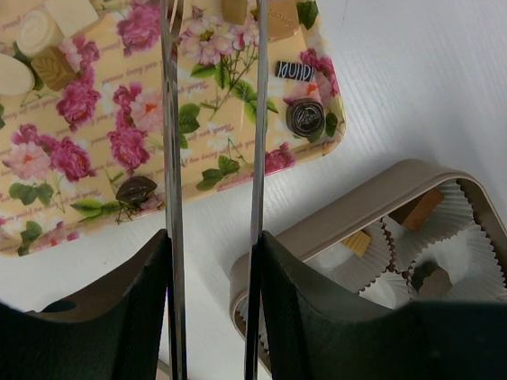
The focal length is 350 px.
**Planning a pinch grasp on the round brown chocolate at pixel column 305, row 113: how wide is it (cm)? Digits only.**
2.6

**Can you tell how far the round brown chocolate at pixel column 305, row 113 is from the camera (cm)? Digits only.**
24.6

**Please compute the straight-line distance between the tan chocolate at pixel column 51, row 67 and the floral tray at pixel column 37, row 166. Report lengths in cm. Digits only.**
8.0

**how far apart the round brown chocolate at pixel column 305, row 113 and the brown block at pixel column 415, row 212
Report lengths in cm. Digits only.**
10.7

